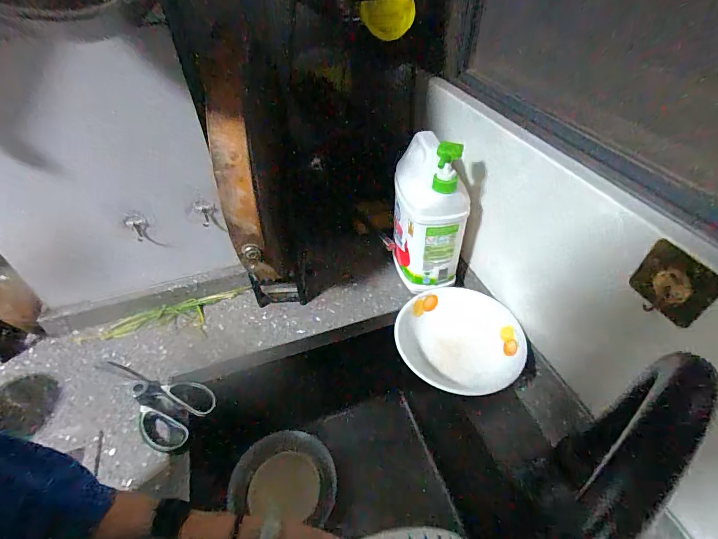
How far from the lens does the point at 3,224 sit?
48.1cm

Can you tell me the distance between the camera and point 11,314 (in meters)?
0.573

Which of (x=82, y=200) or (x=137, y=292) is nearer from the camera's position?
(x=82, y=200)

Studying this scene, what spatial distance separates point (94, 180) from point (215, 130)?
0.740 ft

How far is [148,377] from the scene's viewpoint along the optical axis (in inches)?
21.34

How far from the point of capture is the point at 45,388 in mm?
535

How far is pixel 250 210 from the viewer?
41.2 centimetres

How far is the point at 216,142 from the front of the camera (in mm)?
384

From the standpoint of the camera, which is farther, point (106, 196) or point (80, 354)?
point (80, 354)

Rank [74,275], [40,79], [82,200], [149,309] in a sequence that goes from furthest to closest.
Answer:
[149,309], [74,275], [82,200], [40,79]

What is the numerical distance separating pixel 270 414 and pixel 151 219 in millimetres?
327

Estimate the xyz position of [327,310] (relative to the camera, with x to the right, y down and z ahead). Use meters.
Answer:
(-0.052, 0.069, 0.618)

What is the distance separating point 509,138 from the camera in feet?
1.495

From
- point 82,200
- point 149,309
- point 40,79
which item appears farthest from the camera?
point 149,309

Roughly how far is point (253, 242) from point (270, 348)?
0.206 meters

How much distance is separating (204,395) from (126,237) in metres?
0.257

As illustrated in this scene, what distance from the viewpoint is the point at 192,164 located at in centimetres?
50.7

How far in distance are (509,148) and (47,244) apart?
63.2cm

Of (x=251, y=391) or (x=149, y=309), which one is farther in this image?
(x=149, y=309)

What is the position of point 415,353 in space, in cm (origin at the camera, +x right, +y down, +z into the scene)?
(7.9, 11.7, 51.7)

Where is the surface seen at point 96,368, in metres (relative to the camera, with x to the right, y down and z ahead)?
(-0.388, 0.146, 0.549)

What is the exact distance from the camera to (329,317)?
608mm

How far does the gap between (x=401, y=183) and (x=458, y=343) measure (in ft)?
0.819
